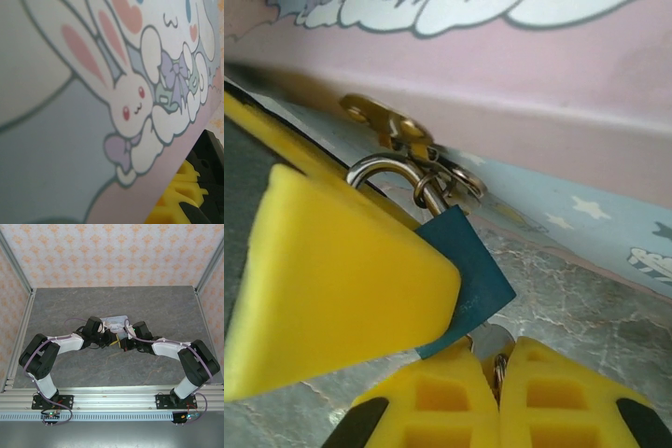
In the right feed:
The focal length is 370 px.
How much left-right adjustment before the fingers are lined up with the key at [492, 344], in m? -> left 0.002
Shift needed to aim at the padlock at [473, 272], excluding any forward motion, in m? -> left 0.006, then up 0.030
How much higher or lower than the tool line is the key at [492, 344], as seen by the wrist camera, in m? -> up 0.009
